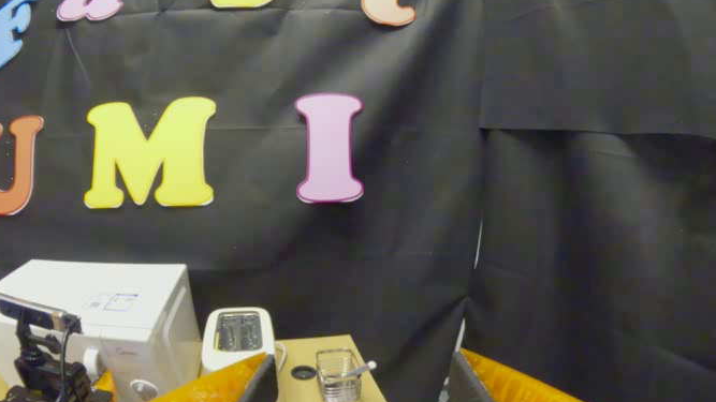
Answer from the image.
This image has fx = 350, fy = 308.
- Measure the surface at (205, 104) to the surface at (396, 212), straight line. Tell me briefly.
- It's about 23.2 in.
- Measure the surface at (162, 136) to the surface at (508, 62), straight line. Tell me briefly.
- It's about 36.0 in.
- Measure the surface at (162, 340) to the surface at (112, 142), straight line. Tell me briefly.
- It's about 23.5 in.
